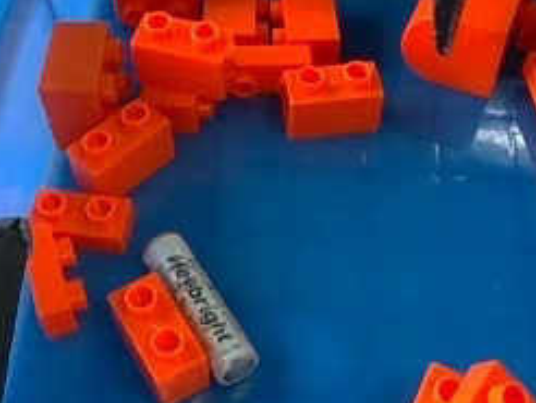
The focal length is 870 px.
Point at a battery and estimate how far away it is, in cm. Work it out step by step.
Pixel: (168, 255)
Edge pixels: (158, 235), (242, 378)
Size in the image = √((242 − 158)² + (378 − 235)²) = 166 px
Actual size ≈ 4.8 cm
Depth = focal length × actual size / size in the image = 870 × 4.8 / 166 = 25.2 cm
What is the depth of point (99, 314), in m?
0.247
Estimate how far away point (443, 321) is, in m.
0.245
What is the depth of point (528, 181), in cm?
26.9
